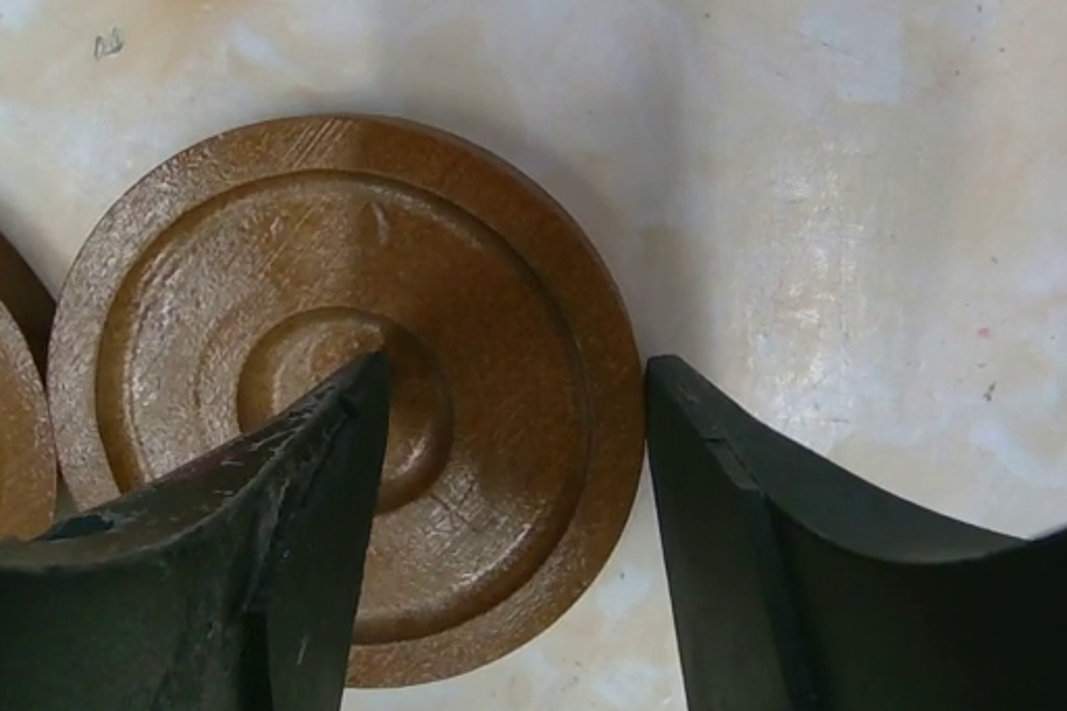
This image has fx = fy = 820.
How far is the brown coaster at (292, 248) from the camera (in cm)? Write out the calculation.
Physical span ~ 10.8 cm
Edge pixels: (110, 212), (612, 545)
Apparent span = sqrt((612 - 110)**2 + (545 - 212)**2) = 602 px
Depth = focal length * physical span / apparent span = 820 * 10.8 / 602 = 14.7 cm
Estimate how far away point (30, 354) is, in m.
0.150
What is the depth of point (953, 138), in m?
0.139
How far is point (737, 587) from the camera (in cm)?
8.1
